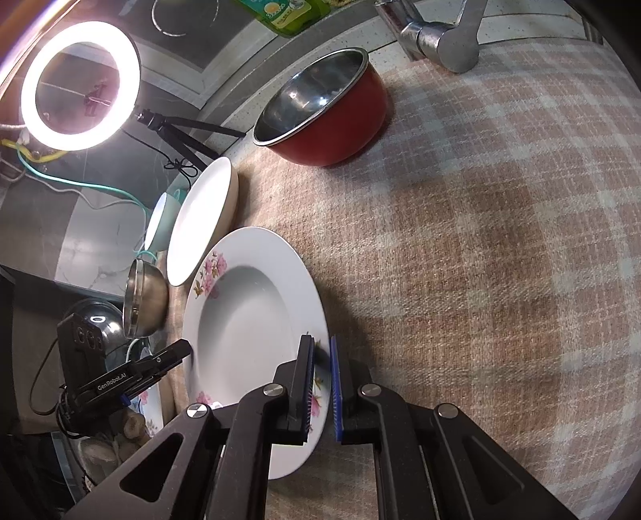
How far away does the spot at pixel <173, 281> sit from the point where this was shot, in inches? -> Maybe 11.0 inches.
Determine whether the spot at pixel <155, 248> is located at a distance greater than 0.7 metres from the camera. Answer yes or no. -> No
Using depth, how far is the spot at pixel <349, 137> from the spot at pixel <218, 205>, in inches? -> About 8.7 inches apart.
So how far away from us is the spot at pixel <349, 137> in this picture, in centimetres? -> It's about 14.1 centimetres away.
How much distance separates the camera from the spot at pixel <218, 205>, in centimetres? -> Depth: 29.8 centimetres.
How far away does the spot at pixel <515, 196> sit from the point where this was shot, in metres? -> Approximately 0.097 metres.
